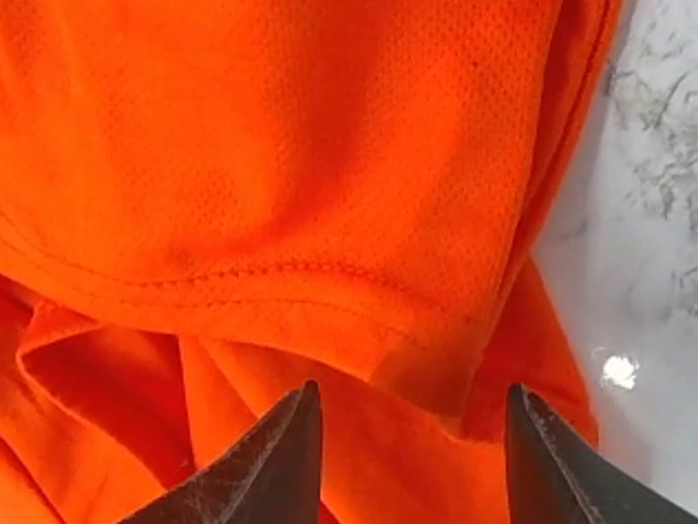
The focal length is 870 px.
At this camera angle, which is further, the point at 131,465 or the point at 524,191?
the point at 131,465

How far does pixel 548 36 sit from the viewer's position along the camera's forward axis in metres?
0.138

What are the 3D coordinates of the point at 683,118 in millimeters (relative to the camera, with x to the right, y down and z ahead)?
(56, -24, 140)

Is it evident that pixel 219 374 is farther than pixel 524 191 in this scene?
Yes

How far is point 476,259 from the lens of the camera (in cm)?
15.1

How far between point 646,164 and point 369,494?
9.2 centimetres

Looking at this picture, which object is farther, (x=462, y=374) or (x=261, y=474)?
(x=462, y=374)

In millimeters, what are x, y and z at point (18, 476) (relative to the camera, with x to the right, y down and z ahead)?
(-90, 59, 242)

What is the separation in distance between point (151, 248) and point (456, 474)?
0.081 metres

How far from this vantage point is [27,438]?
233 millimetres

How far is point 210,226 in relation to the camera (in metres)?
0.173

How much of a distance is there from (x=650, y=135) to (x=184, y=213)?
3.57 inches

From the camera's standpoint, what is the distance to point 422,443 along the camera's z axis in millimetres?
184

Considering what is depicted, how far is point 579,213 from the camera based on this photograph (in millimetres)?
155

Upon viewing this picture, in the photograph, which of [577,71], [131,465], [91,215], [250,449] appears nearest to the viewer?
[250,449]

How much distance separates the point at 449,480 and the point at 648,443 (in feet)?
0.145

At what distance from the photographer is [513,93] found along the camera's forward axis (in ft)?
0.463

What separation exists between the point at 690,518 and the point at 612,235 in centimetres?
7.4

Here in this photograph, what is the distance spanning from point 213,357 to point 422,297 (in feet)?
0.190

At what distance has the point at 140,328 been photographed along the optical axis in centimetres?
19.1

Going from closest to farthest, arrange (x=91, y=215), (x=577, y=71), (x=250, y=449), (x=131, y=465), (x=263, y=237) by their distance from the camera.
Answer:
(x=250, y=449)
(x=577, y=71)
(x=263, y=237)
(x=91, y=215)
(x=131, y=465)

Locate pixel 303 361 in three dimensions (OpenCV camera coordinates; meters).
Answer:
(-0.009, 0.021, 0.181)

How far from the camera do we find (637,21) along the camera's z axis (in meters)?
0.138
